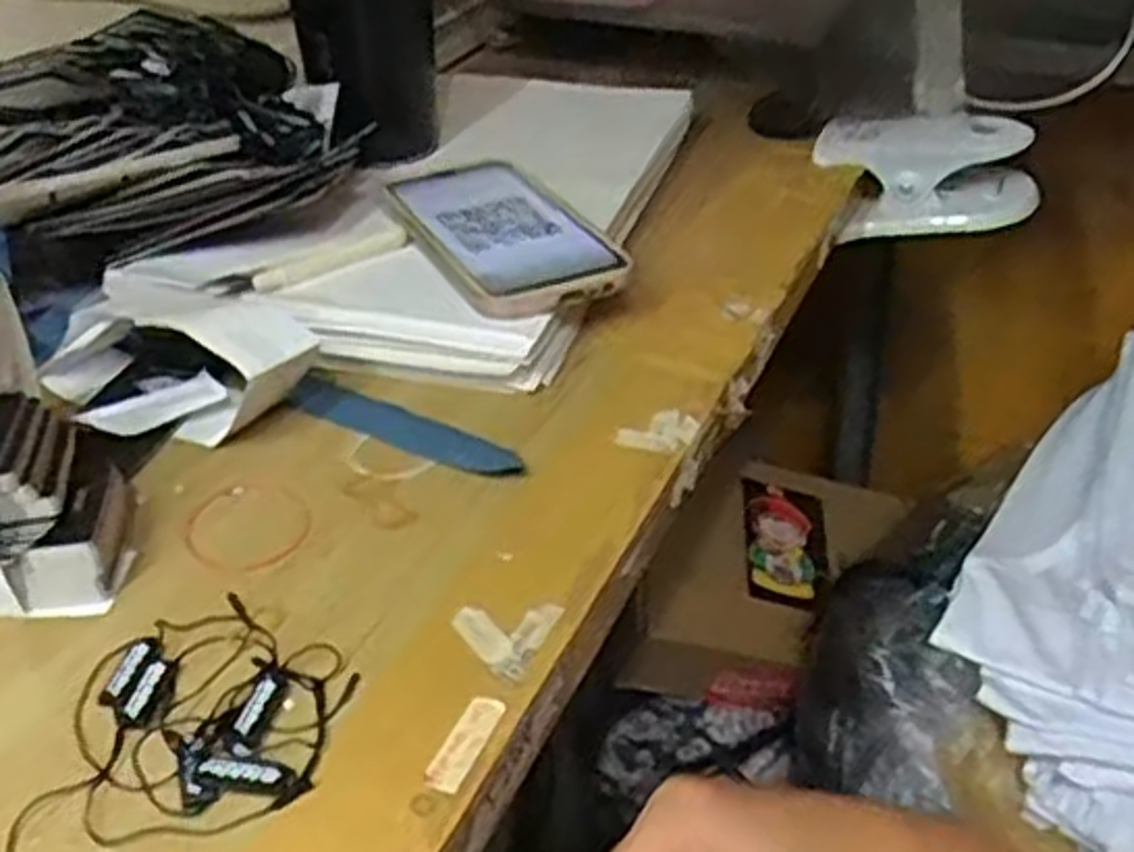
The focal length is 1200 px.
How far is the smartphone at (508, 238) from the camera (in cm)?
60.4
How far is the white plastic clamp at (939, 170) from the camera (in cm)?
75.5
